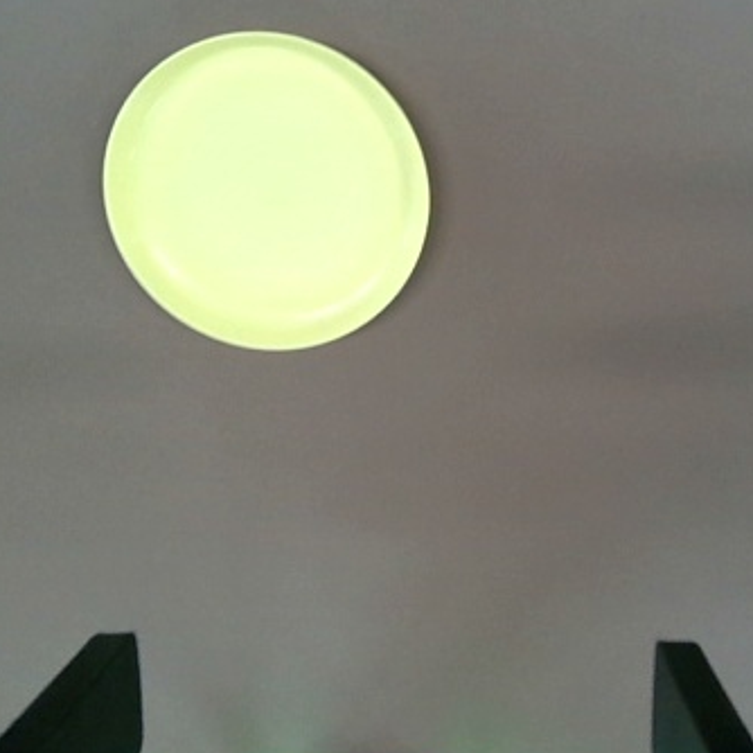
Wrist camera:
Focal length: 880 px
Looking through the camera, the yellow plate located at (264, 176) is about 0.51 m away.
The left/right gap between the gripper fingers and the yellow plate located at (264, 176) measures 0.10 m to the left.
